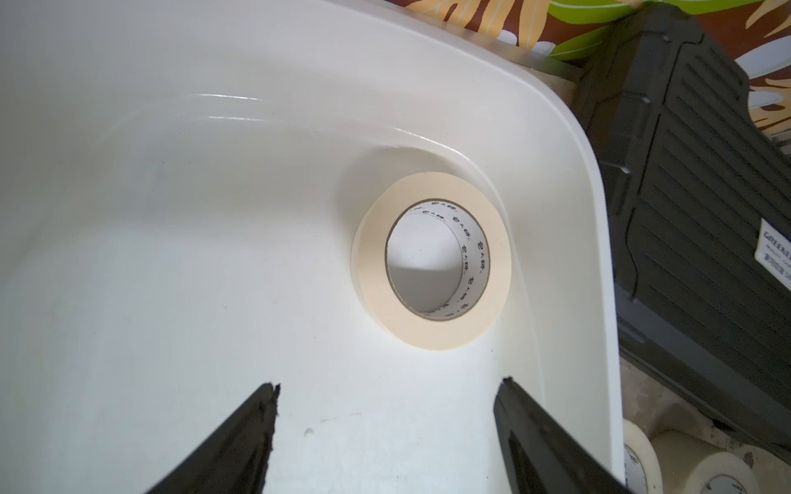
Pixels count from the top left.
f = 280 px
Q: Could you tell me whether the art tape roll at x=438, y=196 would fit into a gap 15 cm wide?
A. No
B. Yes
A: B
